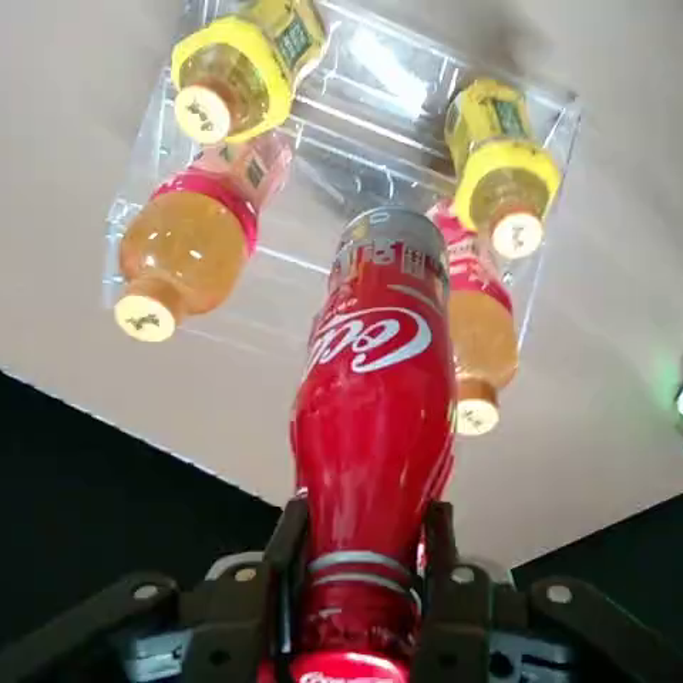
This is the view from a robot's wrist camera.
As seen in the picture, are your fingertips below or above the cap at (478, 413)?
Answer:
Below.
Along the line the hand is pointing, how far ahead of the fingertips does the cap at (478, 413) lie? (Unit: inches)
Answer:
About 5.8 inches.
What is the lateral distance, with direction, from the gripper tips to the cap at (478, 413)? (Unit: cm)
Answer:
Right: 4.8 centimetres.
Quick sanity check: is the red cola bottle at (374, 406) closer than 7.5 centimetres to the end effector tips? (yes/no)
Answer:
Yes.
